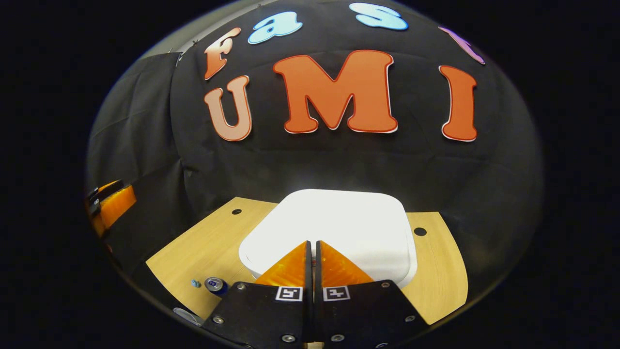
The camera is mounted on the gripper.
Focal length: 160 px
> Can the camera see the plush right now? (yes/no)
No.
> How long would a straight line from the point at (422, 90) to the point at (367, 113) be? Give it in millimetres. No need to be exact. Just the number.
195
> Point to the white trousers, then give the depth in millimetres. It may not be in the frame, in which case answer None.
None
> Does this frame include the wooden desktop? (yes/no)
Yes.
